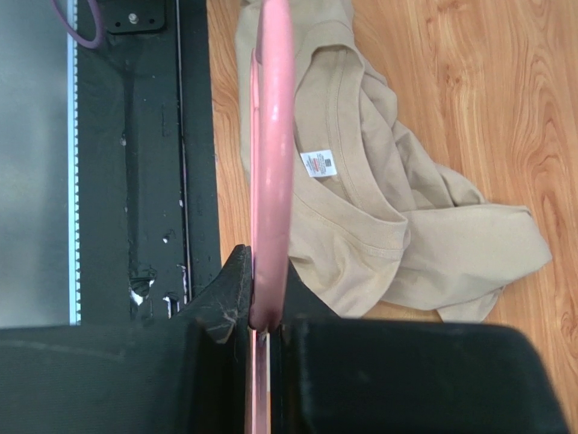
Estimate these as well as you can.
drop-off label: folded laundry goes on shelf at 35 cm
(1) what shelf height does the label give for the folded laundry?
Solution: 35 cm
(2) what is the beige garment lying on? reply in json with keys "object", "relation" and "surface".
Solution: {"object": "beige garment", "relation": "on", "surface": "wood-grain surface"}
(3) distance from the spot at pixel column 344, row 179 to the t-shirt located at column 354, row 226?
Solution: 2.0 inches
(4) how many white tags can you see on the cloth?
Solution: there is one white tag on the cloth.
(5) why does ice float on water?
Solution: ice floats because water expands as it freezes, making it less dense than the liquid.
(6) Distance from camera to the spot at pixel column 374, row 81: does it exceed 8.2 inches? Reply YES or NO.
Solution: YES
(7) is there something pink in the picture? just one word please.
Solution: yes
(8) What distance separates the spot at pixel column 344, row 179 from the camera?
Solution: 14.1 inches
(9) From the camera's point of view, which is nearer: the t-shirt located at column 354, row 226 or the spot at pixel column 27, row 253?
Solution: the t-shirt located at column 354, row 226
